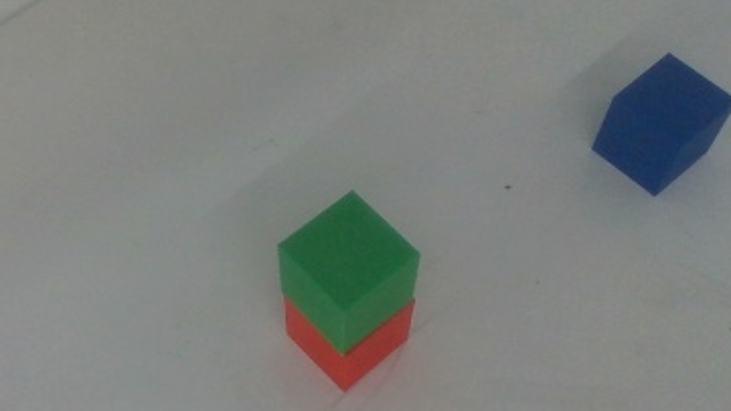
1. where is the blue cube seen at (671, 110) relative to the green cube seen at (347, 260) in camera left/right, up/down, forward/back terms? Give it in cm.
right 18.8, up 8.9, forward 8.6
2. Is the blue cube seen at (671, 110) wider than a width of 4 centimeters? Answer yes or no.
yes
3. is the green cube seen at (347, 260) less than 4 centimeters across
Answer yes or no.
no
